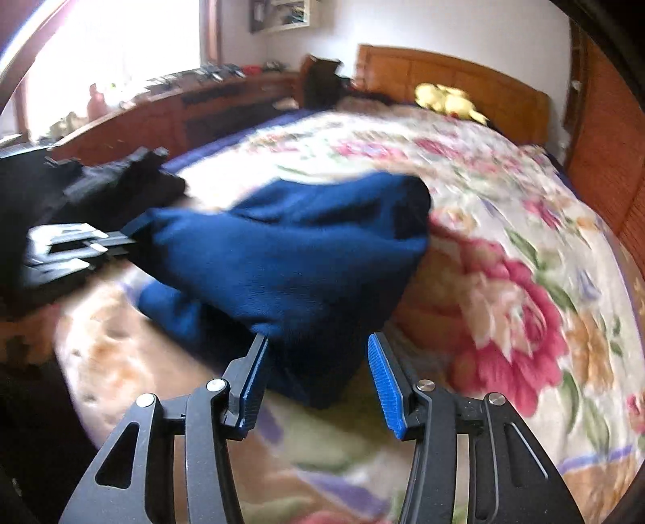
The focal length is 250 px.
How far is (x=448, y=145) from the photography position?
2.207 feet

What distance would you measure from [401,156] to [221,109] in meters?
1.07

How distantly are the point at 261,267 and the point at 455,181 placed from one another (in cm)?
45.2

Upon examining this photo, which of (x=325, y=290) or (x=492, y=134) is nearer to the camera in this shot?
(x=325, y=290)

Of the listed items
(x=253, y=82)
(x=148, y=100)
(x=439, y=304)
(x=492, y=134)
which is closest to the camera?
(x=439, y=304)

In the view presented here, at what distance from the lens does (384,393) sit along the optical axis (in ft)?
0.27

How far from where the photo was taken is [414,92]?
109.6cm

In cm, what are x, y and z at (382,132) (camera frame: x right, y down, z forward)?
(19.0, -42.8, 65.6)

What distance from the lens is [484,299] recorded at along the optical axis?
22.6 cm

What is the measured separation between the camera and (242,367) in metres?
0.08

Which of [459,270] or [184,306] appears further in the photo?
[459,270]

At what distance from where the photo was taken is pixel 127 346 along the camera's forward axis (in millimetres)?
154

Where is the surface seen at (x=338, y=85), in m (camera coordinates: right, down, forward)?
(0.112, -1.113, 1.165)

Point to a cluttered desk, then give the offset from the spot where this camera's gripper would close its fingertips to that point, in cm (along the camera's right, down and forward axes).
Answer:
(182, 117), offset (-63.6, -75.5, 72.2)

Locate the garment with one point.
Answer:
(302, 250)

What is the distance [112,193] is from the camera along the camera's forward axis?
29.3 cm

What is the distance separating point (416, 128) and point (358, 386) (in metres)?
0.97

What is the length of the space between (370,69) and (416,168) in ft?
4.05

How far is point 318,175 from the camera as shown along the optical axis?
0.38 meters
